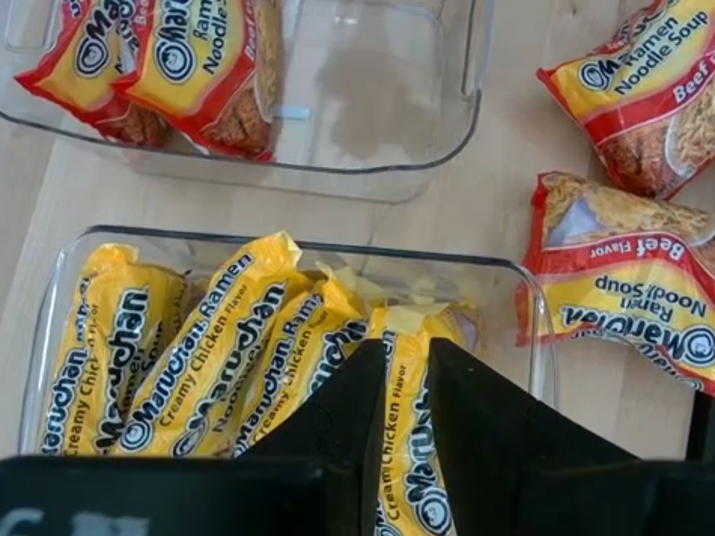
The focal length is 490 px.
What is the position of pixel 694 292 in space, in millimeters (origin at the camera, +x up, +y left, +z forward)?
(-14, -192, 275)

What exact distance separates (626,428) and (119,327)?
31.4cm

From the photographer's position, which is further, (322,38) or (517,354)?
(322,38)

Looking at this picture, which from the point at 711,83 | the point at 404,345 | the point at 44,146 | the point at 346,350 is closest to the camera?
the point at 404,345

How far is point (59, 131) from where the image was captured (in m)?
0.349

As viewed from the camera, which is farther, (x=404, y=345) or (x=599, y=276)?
(x=599, y=276)

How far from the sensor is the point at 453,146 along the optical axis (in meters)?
0.344

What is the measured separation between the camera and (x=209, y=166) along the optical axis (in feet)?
1.136

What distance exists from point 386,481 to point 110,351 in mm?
142

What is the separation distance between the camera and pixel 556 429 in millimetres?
65

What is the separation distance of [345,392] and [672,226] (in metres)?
0.281

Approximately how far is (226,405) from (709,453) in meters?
0.307

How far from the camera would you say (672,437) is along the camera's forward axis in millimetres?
318

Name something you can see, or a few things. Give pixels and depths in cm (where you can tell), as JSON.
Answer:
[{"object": "clear plastic rectangular tray", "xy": [530, 318]}, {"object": "yellow creamy-chicken noodle packet", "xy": [402, 434], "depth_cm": 22.2}]

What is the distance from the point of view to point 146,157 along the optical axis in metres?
0.348

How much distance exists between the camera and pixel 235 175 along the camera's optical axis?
1.133 feet

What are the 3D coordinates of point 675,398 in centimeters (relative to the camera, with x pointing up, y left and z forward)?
(-8.7, -21.1, 32.1)

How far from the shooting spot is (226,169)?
346mm
